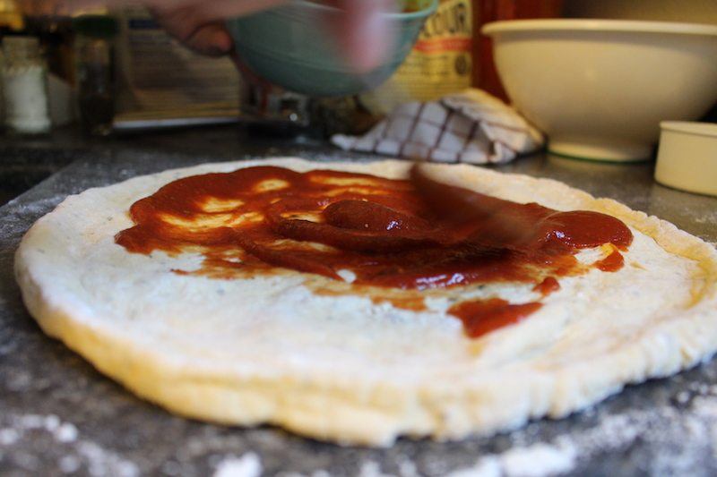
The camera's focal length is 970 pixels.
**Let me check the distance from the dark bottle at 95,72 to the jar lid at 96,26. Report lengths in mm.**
approximately 67mm

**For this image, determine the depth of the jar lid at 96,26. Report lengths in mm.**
approximately 907mm

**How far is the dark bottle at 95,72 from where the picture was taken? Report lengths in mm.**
approximately 863mm

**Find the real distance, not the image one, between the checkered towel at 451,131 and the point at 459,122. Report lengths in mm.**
approximately 10mm

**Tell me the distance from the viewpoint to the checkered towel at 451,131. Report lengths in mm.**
approximately 821mm

